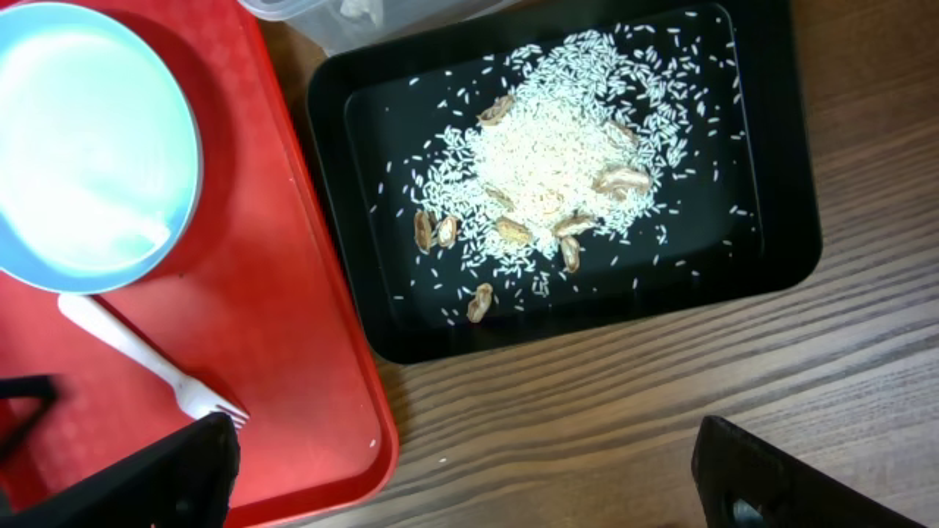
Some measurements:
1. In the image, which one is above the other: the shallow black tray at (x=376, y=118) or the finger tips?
the shallow black tray at (x=376, y=118)
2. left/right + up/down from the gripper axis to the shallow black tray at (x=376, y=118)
left: 5.9 centimeters / up: 2.8 centimeters
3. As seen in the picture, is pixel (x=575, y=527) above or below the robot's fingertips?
below
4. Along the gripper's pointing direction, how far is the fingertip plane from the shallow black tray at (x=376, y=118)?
24.8 centimeters
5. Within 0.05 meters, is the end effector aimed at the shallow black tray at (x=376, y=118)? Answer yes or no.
no
